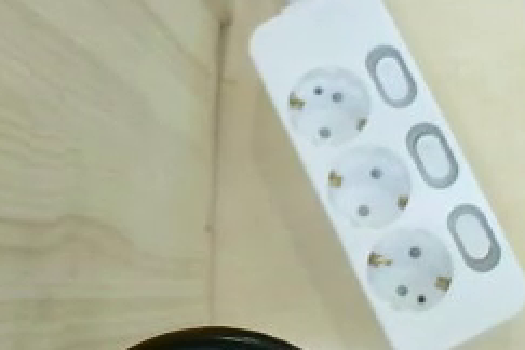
How long is the white power strip at (420, 232), measured along its longest visible side?
a: 0.066 metres
b: 0.173 metres
c: 0.107 metres
=> b
Hey, how wide's the white power strip at (420, 232)?
a: 0.134 metres
b: 0.066 metres
c: 0.032 metres
d: 0.273 metres
=> b
Find the depth of the white power strip at (420, 232).
a: 0.098 metres
b: 0.184 metres
c: 0.345 metres
d: 0.646 metres
=> c
